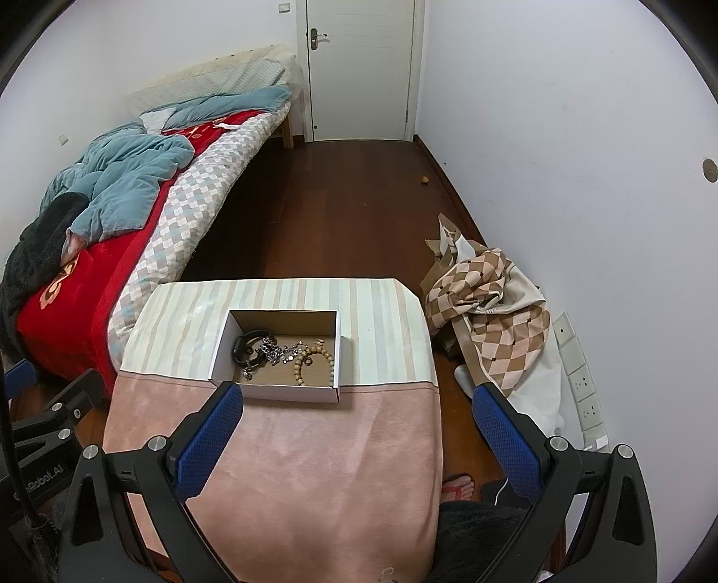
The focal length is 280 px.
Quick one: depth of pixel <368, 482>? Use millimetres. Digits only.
323
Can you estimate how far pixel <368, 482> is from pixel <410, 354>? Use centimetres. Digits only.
21.3
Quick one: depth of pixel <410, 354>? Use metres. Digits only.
0.440
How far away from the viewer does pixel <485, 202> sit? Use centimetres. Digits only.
112.7
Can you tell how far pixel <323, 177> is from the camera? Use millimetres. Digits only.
1659
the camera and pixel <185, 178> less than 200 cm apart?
Yes.
